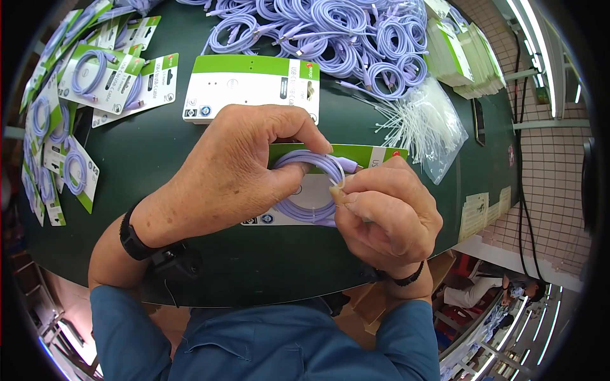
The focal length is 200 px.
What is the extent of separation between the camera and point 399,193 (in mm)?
118

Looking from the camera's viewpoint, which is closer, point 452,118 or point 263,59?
point 263,59

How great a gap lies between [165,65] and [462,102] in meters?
0.73

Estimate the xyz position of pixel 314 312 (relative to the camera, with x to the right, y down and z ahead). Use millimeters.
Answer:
(28, 228, 302)

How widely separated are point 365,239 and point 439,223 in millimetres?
64

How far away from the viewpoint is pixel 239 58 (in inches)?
8.49

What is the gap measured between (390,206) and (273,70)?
8.91 inches

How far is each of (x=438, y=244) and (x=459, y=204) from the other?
12.1cm

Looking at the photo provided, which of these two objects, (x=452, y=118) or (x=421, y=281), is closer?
(x=421, y=281)

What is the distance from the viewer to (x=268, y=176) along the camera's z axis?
13.8cm

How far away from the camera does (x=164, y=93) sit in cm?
22.5

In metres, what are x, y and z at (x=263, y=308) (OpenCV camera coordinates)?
(-0.058, 0.199, 0.274)

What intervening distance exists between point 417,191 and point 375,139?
220 millimetres

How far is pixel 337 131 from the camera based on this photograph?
0.30m

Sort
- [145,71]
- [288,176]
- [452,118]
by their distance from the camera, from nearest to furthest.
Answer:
[288,176] → [145,71] → [452,118]

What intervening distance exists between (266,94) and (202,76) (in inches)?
3.70

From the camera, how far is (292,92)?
23.7 centimetres

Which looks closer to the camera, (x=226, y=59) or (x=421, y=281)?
(x=226, y=59)

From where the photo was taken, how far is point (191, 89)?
204mm

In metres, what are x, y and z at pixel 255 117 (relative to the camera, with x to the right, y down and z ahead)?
(-0.026, -0.042, 0.111)

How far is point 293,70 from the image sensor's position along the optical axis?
0.23m

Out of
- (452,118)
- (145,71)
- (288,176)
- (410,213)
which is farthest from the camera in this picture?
(452,118)

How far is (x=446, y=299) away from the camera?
1.31 meters
